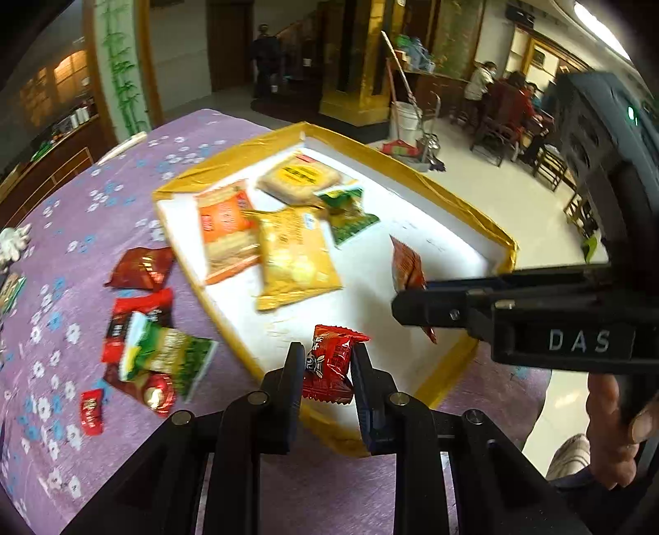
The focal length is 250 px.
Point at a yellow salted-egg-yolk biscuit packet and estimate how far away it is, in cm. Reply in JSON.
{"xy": [298, 270], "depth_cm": 18.4}
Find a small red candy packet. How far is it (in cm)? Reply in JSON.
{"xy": [325, 381], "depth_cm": 11.6}
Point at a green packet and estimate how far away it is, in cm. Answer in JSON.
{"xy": [154, 348], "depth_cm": 14.7}
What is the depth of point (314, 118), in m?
2.109
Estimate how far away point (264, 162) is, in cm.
30.7
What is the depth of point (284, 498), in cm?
11.8
